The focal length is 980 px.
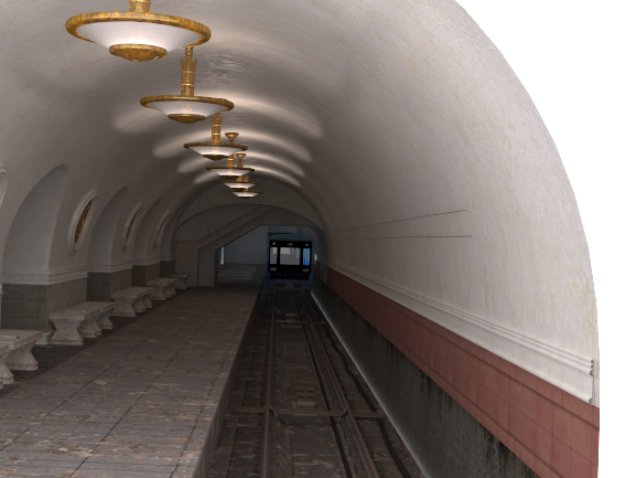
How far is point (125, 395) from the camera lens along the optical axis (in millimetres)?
11125

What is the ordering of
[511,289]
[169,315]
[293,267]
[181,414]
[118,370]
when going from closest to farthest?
[511,289]
[181,414]
[118,370]
[169,315]
[293,267]

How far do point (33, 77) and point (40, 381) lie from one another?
3922 mm

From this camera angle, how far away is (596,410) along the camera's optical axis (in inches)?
225

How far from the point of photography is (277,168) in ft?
90.8

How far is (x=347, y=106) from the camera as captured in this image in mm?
11399

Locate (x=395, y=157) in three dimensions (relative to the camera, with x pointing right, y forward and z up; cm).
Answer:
(88, 1129, 94)

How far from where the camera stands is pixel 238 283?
40.4 m

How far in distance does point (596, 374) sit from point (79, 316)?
11.5 m

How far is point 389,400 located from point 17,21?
32.8 ft

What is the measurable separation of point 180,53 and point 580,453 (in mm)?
7174

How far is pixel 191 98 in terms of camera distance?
32.4 feet

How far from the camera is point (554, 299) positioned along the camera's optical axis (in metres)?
6.49

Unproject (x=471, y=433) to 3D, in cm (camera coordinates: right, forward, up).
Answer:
(149, 967, -189)

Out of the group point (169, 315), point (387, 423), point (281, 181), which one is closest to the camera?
point (387, 423)

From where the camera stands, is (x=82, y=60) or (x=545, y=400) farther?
(x=82, y=60)

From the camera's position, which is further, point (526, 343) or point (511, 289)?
point (511, 289)

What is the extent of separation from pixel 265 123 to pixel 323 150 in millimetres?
1243

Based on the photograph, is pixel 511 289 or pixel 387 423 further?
pixel 387 423

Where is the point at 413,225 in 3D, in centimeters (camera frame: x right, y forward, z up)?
(119, 1232, 17)

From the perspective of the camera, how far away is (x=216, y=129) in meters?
15.2

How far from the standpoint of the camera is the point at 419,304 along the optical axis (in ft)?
41.3

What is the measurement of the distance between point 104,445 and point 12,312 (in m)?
7.94
